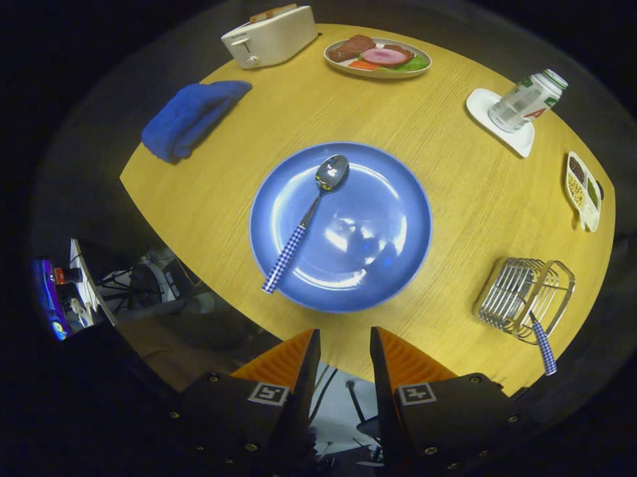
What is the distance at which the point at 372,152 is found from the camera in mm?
228

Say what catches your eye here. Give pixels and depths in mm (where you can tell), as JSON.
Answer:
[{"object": "blue cloth", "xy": [193, 116]}, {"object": "fork", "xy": [545, 348]}, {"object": "blue plate", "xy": [385, 278], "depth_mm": 228}, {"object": "can", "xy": [528, 99]}, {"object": "table", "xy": [452, 199], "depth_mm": 232}, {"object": "wire cutlery holder", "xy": [521, 298]}]

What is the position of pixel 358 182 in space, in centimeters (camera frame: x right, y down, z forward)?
(4.5, -7.6, 24.5)

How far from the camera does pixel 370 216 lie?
242 millimetres

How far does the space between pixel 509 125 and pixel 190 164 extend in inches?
20.75

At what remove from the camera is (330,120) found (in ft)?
0.88

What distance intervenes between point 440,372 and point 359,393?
3.923 ft

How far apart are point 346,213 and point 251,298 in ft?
0.57

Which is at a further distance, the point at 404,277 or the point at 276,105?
the point at 276,105

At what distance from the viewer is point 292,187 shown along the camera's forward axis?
0.26 m

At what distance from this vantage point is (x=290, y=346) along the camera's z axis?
11.6 centimetres

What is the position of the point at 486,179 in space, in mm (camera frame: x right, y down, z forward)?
(225, -99, 224)

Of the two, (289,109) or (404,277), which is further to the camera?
(289,109)

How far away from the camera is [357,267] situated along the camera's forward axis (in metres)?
0.24

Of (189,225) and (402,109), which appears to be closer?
(402,109)

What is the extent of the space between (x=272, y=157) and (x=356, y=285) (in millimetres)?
222

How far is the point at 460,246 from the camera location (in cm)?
22.7

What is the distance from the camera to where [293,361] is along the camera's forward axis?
0.10 meters
